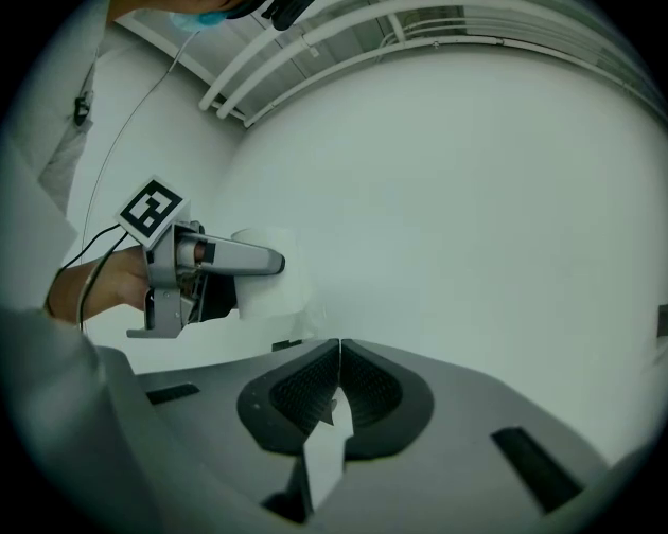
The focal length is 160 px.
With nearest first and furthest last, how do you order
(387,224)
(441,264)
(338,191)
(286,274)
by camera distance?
(286,274), (441,264), (387,224), (338,191)

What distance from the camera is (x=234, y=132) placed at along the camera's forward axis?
1116 mm

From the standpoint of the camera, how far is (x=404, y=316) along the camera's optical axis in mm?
288

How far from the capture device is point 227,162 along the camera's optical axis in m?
1.096

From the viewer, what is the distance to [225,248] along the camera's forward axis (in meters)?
0.129

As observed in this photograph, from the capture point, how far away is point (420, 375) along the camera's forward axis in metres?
0.057

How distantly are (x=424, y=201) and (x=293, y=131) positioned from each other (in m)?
0.818

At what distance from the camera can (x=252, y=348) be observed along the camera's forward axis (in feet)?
1.503

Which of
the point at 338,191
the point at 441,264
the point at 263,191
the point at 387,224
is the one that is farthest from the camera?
the point at 263,191

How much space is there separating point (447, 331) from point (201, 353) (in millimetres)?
1002

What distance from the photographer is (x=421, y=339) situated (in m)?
0.262

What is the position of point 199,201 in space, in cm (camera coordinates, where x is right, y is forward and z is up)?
(-99.1, 92.9, 47.4)

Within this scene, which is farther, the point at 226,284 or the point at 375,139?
the point at 375,139

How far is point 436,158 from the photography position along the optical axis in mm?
318

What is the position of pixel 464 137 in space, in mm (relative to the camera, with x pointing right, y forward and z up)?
(358, 284, 355)

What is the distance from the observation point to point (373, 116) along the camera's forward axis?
1.492 feet

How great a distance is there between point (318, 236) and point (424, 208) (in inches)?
10.86

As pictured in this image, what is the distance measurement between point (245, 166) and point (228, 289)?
1046mm

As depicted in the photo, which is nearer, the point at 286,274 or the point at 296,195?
the point at 286,274

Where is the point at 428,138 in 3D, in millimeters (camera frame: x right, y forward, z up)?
(269, 337, 366)

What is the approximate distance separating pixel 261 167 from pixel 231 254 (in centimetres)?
84.5

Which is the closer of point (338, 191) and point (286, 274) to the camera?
point (286, 274)

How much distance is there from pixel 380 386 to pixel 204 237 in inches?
6.91
